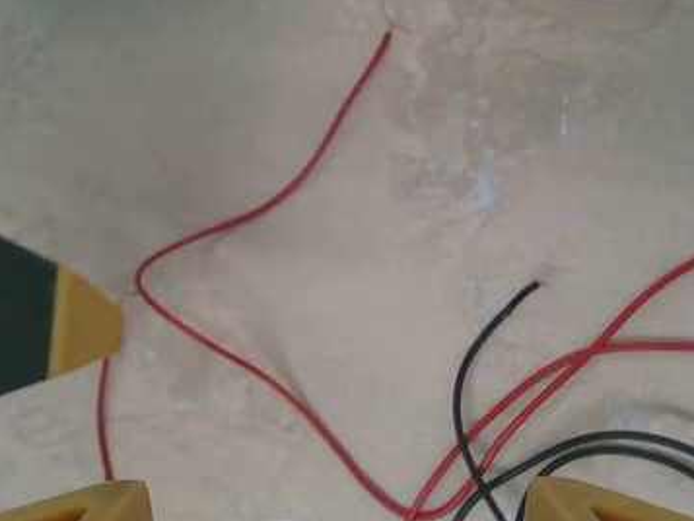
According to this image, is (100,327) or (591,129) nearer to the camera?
(100,327)

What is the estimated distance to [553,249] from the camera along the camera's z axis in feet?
1.02

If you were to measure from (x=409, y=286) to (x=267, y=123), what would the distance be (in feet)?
0.37

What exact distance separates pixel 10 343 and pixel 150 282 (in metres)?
0.16

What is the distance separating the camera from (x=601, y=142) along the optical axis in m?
0.31

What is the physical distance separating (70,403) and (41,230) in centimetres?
10.1

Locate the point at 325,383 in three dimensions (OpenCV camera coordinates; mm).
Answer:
(-10, 54, 339)

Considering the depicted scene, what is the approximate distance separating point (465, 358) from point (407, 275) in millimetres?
45

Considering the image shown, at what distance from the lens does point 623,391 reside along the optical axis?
0.951 ft

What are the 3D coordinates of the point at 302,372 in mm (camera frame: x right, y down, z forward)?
(-20, 50, 345)

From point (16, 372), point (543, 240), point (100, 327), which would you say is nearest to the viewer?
point (16, 372)

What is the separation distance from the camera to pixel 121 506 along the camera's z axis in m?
0.08

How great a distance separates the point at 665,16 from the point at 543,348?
0.474 feet

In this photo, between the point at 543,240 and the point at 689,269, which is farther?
the point at 543,240

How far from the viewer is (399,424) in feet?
1.06

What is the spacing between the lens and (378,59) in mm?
362

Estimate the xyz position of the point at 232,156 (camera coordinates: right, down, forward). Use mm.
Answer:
(-58, -53, 384)

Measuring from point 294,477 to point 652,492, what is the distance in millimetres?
145

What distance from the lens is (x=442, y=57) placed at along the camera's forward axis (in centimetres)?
34.8

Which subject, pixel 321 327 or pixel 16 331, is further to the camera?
pixel 321 327

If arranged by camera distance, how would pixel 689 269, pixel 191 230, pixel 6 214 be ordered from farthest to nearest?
pixel 6 214, pixel 191 230, pixel 689 269

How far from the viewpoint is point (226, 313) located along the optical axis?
1.204 ft

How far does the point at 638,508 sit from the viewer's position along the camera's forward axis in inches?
3.29
